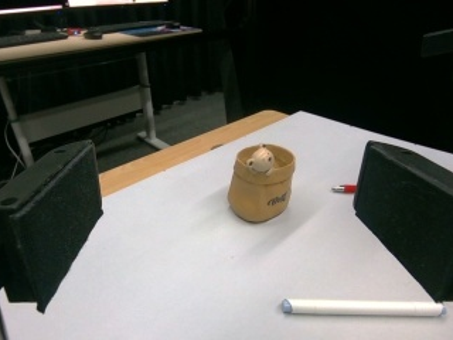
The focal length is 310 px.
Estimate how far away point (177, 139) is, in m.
2.14
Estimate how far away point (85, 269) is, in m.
0.34
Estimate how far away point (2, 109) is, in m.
1.57
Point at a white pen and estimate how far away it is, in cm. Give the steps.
Location: (363, 306)
Edge pixels: (282, 307), (445, 309)
Size in the image = √((445 - 282)² + (309 - 307)²) = 163 px
Actual size ≈ 14.7 cm
Depth = focal length · actual size / size in the image = 310 · 14.7 / 163 = 28.0 cm
